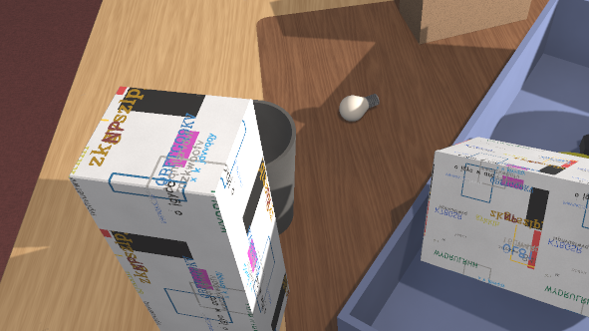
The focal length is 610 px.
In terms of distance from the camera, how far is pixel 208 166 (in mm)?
300

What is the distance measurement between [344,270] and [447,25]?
1.018 ft

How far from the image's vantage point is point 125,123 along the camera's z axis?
325 millimetres

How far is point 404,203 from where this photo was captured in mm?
537

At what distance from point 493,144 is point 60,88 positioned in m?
1.83

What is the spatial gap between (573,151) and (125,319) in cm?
41.6

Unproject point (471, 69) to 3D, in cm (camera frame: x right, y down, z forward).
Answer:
(18.4, -9.9, 63.9)

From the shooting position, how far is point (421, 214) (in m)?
0.46

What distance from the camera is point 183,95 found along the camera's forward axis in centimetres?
33.5

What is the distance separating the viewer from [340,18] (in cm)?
71.2

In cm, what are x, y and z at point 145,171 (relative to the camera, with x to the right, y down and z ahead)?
(-7.3, 0.3, 30.2)

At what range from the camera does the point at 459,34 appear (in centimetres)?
67.4

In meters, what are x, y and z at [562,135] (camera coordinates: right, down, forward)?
(0.248, -0.028, 0.568)

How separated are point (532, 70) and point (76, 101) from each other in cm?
47.7

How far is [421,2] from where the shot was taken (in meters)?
0.64

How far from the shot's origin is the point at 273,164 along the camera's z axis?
1.452 feet
